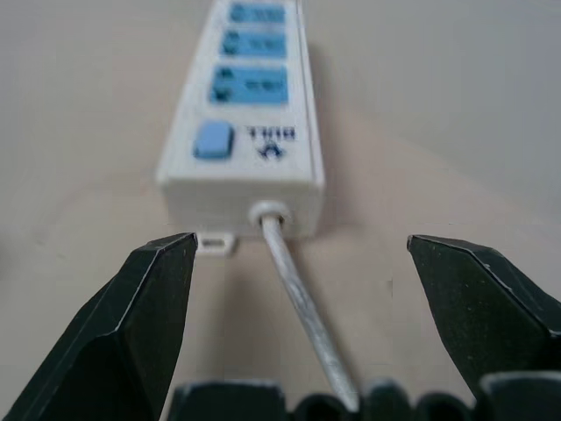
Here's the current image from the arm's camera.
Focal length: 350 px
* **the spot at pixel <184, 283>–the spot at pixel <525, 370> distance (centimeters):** 8
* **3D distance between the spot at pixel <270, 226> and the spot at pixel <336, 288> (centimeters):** 3
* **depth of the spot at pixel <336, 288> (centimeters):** 13
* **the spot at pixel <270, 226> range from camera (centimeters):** 12
